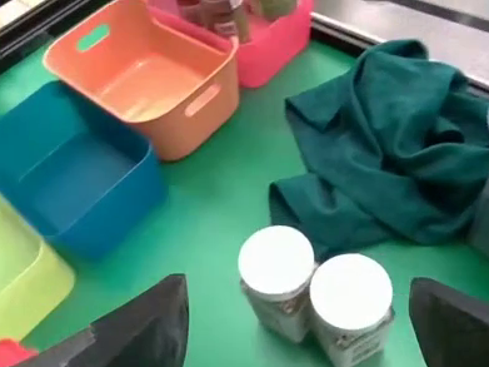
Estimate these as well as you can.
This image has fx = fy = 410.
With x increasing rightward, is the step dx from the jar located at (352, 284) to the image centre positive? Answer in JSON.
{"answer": "no"}
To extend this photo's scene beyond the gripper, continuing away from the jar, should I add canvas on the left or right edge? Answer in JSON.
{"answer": "left"}
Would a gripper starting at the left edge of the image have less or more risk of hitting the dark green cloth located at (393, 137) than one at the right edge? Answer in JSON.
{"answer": "less"}
